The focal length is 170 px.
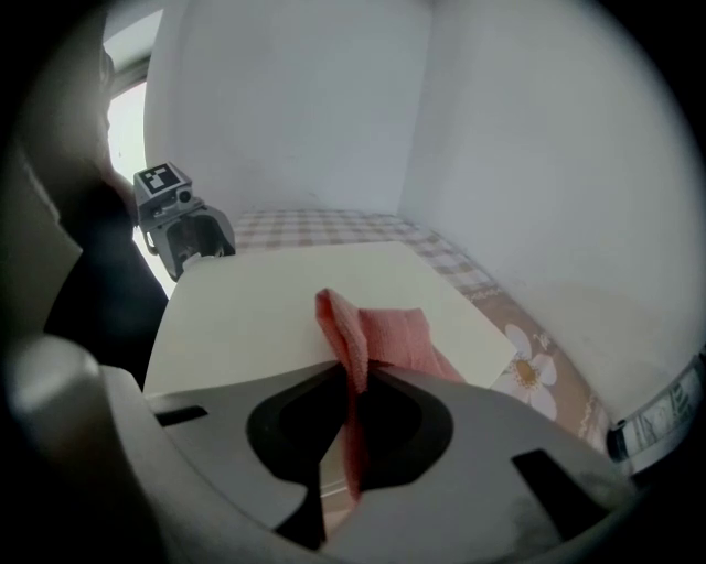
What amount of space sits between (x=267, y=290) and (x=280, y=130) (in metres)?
0.636

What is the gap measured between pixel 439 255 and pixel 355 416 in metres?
0.428

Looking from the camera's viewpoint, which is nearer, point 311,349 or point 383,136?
point 311,349

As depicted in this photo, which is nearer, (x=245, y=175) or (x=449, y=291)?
(x=449, y=291)

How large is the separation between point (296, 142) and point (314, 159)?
0.093 meters

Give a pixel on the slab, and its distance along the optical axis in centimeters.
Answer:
(288, 296), 15.3 centimeters

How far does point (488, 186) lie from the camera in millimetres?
341

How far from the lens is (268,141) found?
1.491 ft

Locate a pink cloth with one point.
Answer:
(386, 337)

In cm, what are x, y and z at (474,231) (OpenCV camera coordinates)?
(34.3, -13.4, 40.8)

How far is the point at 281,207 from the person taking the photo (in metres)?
0.603

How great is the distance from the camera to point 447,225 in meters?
0.498

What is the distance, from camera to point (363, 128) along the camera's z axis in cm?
51.0

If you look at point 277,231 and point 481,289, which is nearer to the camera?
point 481,289

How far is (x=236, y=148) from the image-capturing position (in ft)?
1.406

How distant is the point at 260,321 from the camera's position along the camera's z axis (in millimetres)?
133

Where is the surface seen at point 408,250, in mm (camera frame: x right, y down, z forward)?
(91, -48, 271)

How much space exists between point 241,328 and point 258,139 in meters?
0.668

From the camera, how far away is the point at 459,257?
0.417 m
